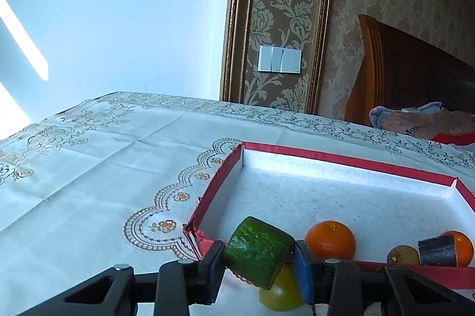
[request] is the yellow-green fruit at x=282, y=297 left or right of the wooden headboard at x=404, y=70 in this picture?
[reply] left
[request] Is the width of the green fruit at x=256, y=251 small enough for fingers that open to 10 mm? (yes/no)
[reply] no
[request] Which side of the wooden headboard at x=404, y=70 is the green fruit at x=256, y=251 on in the image, left or right?
[reply] left
